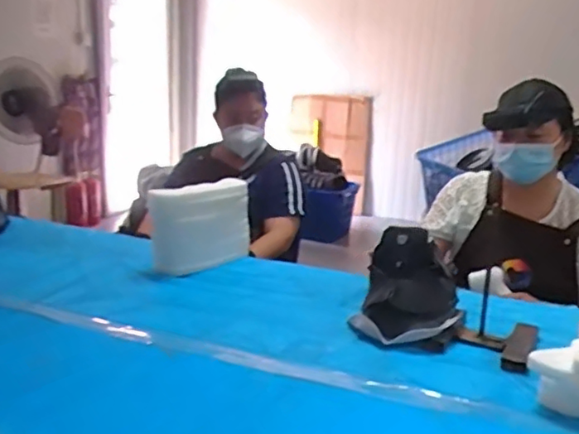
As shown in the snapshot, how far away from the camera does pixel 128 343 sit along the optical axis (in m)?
1.083

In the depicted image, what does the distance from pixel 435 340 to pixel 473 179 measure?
0.669m

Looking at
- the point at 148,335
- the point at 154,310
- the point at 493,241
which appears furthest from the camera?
the point at 493,241

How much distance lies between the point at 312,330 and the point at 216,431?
13.17 inches

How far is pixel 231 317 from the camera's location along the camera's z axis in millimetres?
1170

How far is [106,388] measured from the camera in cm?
90.3

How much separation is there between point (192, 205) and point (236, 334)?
0.504 meters

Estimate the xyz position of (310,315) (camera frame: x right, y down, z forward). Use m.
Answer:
(0.041, 0.193, 1.186)

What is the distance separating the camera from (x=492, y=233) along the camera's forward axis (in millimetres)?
1564

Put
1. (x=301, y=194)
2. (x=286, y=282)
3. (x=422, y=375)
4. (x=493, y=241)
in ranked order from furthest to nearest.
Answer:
1. (x=301, y=194)
2. (x=493, y=241)
3. (x=286, y=282)
4. (x=422, y=375)

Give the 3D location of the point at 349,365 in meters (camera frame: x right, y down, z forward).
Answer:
(0.095, 0.238, 0.965)

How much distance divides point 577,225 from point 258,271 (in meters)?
0.770

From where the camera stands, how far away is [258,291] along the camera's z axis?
135.6 cm

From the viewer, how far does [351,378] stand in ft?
3.038

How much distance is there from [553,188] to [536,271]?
20.6cm

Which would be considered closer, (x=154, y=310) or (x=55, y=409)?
(x=55, y=409)

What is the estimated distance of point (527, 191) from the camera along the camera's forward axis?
1.514 meters

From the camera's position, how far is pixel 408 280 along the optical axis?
1.083 meters

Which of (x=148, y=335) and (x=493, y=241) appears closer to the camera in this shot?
(x=148, y=335)

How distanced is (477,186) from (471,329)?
555mm

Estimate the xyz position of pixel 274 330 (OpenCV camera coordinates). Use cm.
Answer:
(-2.8, 21.0, 112.0)

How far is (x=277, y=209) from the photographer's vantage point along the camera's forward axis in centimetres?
207.9

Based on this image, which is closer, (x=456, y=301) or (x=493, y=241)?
(x=456, y=301)
